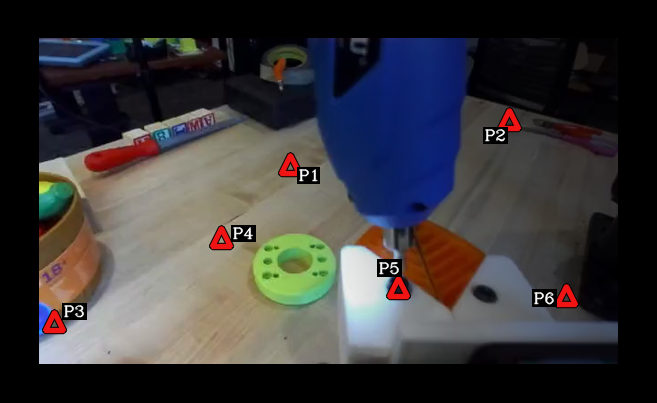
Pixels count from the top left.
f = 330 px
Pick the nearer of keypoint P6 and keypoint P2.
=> Keypoint P6.
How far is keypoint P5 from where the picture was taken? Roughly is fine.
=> 0.11 meters.
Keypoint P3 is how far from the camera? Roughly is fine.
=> 0.29 meters.
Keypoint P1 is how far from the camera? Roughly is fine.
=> 0.55 meters.
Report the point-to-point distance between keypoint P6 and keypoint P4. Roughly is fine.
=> 0.40 meters.
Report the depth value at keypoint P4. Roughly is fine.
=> 0.40 meters.
